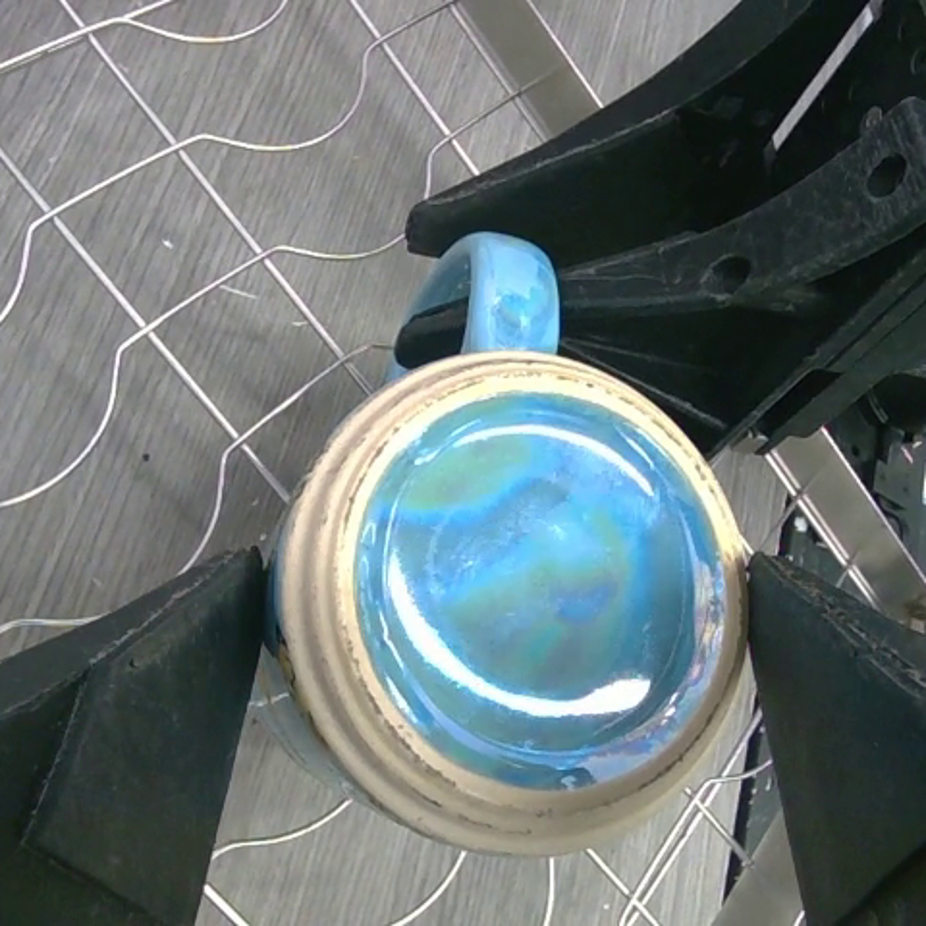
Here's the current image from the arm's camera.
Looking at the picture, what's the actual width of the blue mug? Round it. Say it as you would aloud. Eight centimetres.
